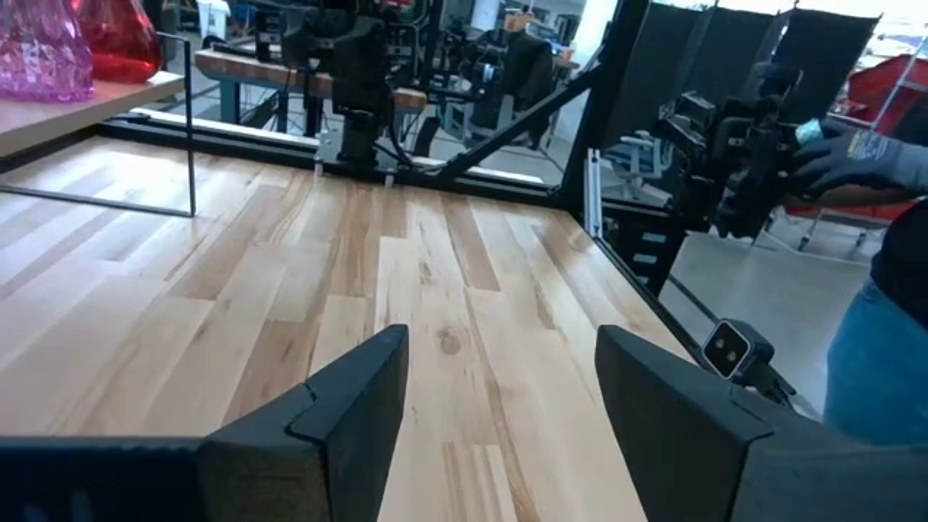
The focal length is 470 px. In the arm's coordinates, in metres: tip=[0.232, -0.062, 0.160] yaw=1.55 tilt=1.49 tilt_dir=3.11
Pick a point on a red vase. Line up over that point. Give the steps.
Red vase: pixel (118, 28)
Spot straight below the gripper: below the image
Offset right in the image ≈ -0.301 m
Offset up in the image ≈ 0.323 m
Image right, in the arm's axes = (cos(yaw), sin(yaw)) = (cos(1.55), sin(1.55)) = (0.021, 1.000)
Image up, in the arm's axes = (-sin(yaw), cos(yaw)) = (-1.000, 0.021)
Move = offset right × image right + offset up × image up = -0.301 × (0.021, 1.000) + 0.323 × (-1.000, 0.021) = (-0.329, -0.294) m
New position = tip + move = (0.232, -0.062) + (-0.329, -0.294) = (-0.097, -0.356) m
Distance to move = √((-0.329)² + (-0.294)²) = 0.441 m
Lined up already (within 0.02 m)? 0.441 ≥ 0.02, so no
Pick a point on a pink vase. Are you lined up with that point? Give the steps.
Pink vase: pixel (47, 63)
Spot straight below the gripper: below the image
Offset right in the image ≈ -0.275 m
Offset up in the image ≈ 0.217 m
Image right, in the arm's axes = (cos(yaw), sin(yaw)) = (cos(1.55), sin(1.55)) = (0.021, 1.000)
Image up, in the arm's axes = (-sin(yaw), cos(yaw)) = (-1.000, 0.021)
Move = offset right × image right + offset up × image up = -0.275 × (0.021, 1.000) + 0.217 × (-1.000, 0.021) = (-0.223, -0.270) m
New position = tip + move = (0.232, -0.062) + (-0.223, -0.270) = (0.009, -0.332) m
Distance to move = √((-0.223)² + (-0.270)²) = 0.350 m
Lined up (within 0.02 m)? 0.350 ≥ 0.02, so no
